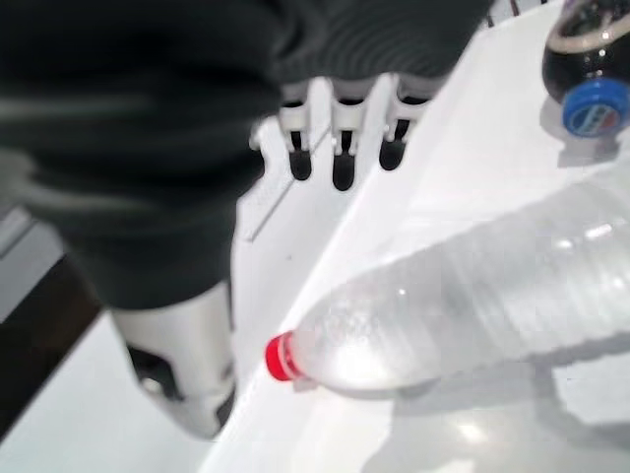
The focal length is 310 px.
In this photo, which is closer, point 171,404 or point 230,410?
point 171,404

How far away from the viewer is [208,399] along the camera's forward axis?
3.31 inches

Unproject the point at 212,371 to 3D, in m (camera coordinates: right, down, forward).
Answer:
(-0.023, 0.031, 0.080)

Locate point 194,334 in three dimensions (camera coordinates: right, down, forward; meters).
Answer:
(-0.024, 0.019, 0.070)

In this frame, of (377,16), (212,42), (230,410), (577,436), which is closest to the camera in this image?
(212,42)

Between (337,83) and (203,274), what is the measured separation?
98 mm

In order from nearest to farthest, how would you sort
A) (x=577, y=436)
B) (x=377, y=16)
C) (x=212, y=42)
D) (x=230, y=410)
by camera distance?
(x=212, y=42) < (x=377, y=16) < (x=230, y=410) < (x=577, y=436)

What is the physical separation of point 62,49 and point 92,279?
3.9cm

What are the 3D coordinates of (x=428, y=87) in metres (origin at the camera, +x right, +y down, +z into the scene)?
(0.044, -0.057, 0.108)

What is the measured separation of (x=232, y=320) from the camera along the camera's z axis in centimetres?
8.5

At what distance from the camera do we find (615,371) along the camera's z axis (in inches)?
5.41

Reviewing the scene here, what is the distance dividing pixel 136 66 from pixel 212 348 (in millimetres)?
60

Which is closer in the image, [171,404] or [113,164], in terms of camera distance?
[113,164]

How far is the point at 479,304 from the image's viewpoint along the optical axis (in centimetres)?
12.0

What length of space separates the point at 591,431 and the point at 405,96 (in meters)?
0.162

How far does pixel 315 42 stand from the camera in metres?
0.068

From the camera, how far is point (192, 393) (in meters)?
0.080

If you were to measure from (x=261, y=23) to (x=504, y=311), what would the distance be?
0.120 metres

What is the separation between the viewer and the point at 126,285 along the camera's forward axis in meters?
0.059

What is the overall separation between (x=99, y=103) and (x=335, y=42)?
0.053 metres

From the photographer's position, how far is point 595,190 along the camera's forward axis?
104mm

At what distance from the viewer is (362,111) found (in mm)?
117

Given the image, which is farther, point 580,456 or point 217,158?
point 580,456
